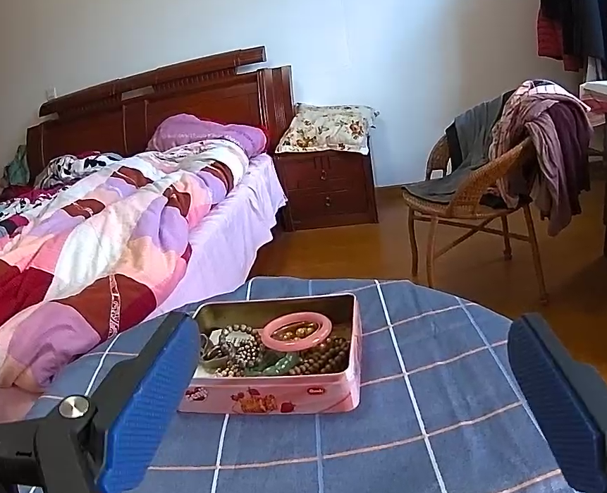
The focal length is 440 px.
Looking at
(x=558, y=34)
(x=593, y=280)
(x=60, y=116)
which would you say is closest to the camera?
(x=593, y=280)

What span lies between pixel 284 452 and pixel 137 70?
283.5cm

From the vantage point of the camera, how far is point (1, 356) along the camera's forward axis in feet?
2.215

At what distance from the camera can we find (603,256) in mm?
1548

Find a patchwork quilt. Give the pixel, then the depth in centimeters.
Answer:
(64, 233), 107.3 centimeters

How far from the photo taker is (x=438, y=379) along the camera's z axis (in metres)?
0.398

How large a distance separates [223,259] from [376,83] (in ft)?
5.148

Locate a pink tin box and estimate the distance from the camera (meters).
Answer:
(276, 398), 0.396 meters

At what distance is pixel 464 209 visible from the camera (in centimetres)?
127.2

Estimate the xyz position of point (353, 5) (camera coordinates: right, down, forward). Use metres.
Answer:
(0.274, -1.432, 2.288)

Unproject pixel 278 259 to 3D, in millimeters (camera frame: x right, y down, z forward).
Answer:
(-124, 64, 2174)

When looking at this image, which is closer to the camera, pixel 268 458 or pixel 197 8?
pixel 268 458

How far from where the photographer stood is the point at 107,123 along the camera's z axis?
8.398 feet

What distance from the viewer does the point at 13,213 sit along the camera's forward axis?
5.500 feet

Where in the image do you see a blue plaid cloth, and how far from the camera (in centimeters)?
(347, 487), 30.8 centimeters

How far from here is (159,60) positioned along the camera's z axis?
2552 millimetres

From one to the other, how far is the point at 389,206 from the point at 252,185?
97.2 centimetres

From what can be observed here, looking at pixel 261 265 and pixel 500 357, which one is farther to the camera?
pixel 261 265

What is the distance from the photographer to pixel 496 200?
131.1cm

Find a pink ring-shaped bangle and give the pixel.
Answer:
(296, 330)

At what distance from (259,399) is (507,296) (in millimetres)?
1350
